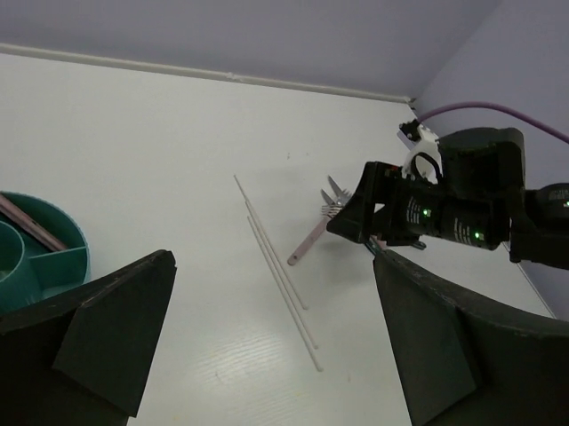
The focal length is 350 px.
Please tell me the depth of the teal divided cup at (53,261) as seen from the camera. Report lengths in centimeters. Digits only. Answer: 29.4
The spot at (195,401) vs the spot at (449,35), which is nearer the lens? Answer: spot at (195,401)
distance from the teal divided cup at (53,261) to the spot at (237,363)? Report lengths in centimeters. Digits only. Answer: 21.5
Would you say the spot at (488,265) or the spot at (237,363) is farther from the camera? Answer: spot at (488,265)
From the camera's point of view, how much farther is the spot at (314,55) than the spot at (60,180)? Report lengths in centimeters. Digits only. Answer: 31.4
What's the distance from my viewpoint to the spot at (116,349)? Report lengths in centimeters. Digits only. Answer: 9.9
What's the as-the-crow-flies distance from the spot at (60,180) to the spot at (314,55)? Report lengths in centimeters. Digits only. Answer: 54.8
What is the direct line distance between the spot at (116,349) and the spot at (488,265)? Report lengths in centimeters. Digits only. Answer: 73.5
